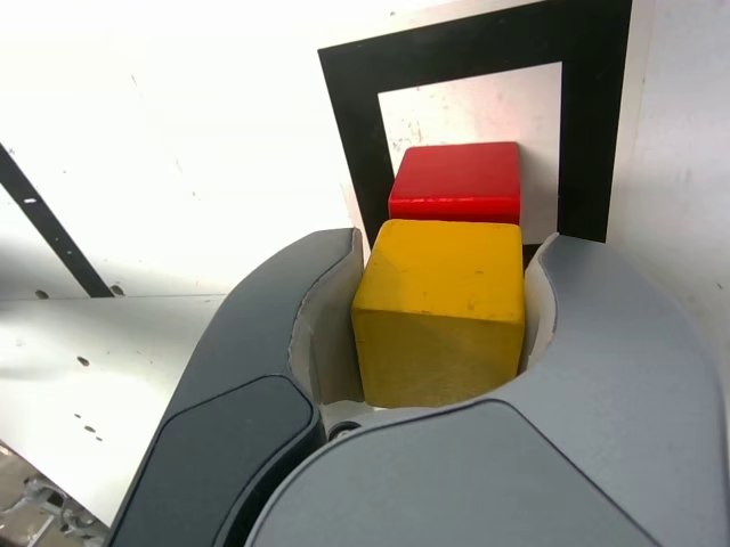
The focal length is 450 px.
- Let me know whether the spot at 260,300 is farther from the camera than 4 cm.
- Yes
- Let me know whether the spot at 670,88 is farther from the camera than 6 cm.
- Yes
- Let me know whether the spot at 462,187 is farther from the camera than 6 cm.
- Yes
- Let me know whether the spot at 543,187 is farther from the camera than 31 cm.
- No
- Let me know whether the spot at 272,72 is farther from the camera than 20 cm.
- No
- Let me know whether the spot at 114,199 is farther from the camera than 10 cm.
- Yes
